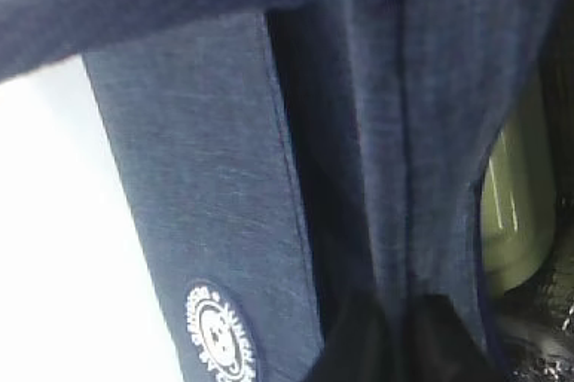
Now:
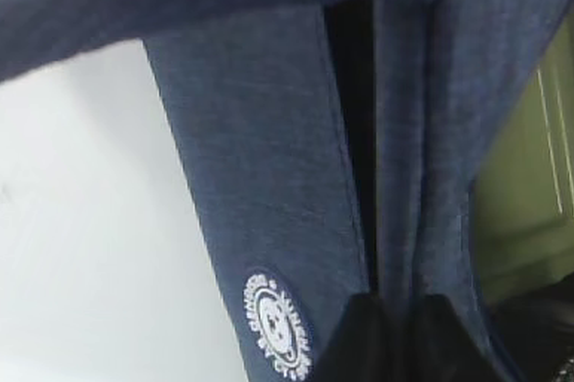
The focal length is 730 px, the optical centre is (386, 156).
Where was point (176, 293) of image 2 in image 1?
[117, 307]
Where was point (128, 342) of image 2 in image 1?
[66, 359]
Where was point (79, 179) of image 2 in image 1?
[14, 191]
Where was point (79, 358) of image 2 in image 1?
[14, 377]
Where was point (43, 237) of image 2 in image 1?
out of view
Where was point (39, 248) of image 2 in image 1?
out of view
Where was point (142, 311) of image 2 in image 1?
[81, 326]
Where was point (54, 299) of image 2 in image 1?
out of view
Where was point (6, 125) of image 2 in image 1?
out of view
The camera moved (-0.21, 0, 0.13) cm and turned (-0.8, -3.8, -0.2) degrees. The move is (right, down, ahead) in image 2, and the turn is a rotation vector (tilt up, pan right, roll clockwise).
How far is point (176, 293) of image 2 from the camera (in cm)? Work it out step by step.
Same point in image 1: (117, 307)
Lens distortion: small
Corrected for the turn = (117, 307) rotated by (0.8, 3.8, 0.2) degrees = (171, 292)
Disparity in x = 171 - 176 = -5 px, too small to triangulate
Depth ≈ 28.6 cm
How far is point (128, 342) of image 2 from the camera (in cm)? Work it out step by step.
Same point in image 1: (66, 359)
Lens distortion: small
Corrected for the turn = (66, 359) rotated by (0.8, 3.8, 0.2) degrees = (123, 342)
Disparity in x = 123 - 128 = -5 px, too small to triangulate
Depth ≈ 28.1 cm
